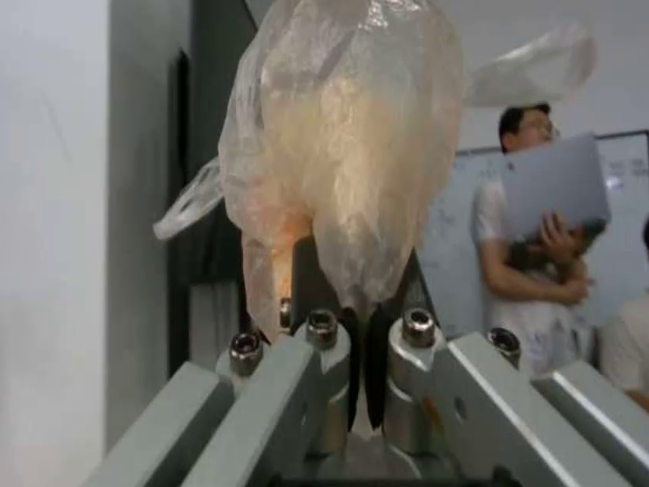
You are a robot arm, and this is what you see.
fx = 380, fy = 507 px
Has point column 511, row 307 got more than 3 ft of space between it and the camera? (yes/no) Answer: yes
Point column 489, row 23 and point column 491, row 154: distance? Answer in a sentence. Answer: I get 2.7 ft.
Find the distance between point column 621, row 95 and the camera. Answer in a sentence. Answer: That's 8.7 ft.
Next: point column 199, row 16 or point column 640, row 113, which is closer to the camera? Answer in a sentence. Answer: The closer one is point column 199, row 16.
